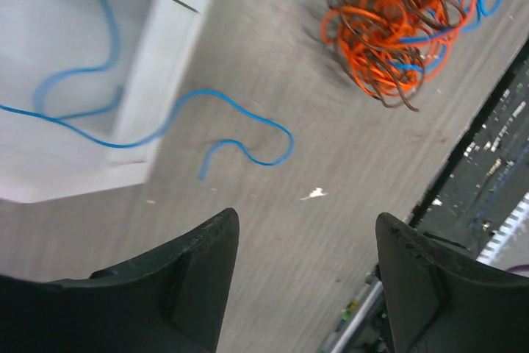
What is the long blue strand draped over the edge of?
The blue strand is draped over the edge of the white bin.
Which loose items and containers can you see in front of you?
White bin, blue cable, tangled orange and brown cables
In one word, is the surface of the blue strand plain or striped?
Plain
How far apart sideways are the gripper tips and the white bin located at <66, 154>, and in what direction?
Left by 4.9 inches.
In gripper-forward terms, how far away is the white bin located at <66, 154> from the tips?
1.2 inches.
